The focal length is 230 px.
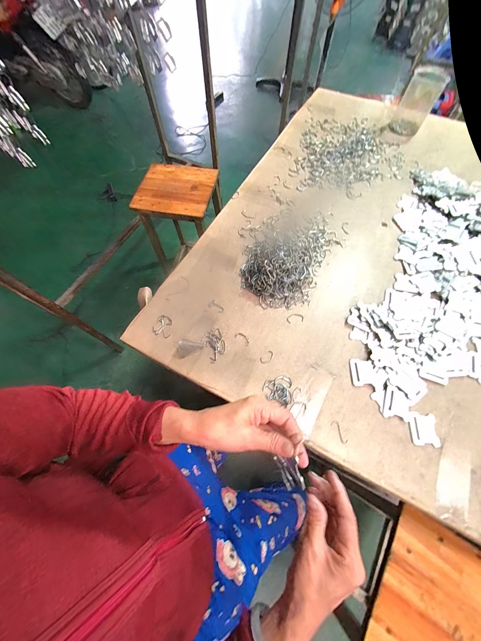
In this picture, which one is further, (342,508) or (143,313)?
(143,313)

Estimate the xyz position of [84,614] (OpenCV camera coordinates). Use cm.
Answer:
(-11.1, 20.9, 16.3)

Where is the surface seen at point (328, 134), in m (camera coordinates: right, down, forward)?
(0.305, -0.646, 0.792)

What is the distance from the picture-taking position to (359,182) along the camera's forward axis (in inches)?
26.88

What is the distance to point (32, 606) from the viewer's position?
0.146 meters

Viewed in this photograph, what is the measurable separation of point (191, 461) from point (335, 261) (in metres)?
0.556

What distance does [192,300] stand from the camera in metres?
0.516

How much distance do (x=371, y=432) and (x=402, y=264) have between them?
39.8cm

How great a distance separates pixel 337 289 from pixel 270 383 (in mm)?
268

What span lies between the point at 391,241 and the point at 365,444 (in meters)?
0.489

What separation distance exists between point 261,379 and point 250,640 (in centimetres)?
29.8

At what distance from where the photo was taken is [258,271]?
1.656 feet

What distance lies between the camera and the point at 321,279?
1.760 ft

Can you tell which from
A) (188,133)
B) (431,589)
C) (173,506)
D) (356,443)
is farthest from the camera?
(188,133)

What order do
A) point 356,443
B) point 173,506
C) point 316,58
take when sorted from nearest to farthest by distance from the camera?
1. point 173,506
2. point 356,443
3. point 316,58

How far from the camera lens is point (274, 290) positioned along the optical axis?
1.656ft

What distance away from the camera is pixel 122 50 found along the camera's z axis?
0.837m

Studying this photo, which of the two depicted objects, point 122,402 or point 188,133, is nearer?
point 122,402

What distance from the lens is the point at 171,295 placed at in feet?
1.700

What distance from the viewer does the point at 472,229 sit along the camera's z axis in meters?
0.550

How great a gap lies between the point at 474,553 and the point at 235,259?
78.4cm

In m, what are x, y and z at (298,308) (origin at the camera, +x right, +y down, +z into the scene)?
(0.129, -0.026, 0.505)

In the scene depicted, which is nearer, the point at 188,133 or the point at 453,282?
the point at 453,282
